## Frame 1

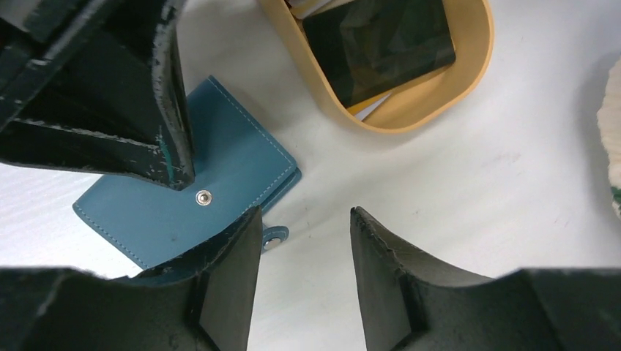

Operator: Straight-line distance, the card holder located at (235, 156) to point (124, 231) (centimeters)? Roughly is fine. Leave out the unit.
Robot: 7
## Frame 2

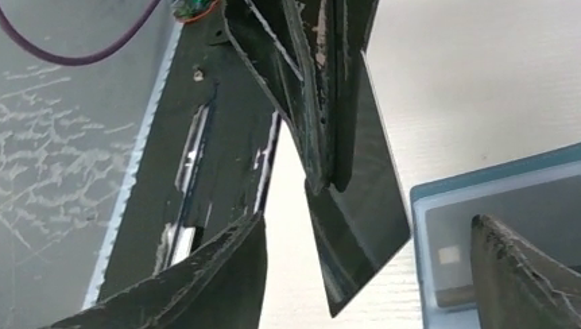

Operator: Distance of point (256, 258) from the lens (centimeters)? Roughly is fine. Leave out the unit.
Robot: 14
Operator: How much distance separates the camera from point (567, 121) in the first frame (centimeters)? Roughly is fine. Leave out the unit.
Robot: 24
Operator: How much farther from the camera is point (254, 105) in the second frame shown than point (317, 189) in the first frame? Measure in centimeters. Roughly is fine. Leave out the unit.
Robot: 22
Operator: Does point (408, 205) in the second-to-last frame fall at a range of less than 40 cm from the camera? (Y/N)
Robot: Y
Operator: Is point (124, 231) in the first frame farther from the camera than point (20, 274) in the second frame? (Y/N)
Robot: N
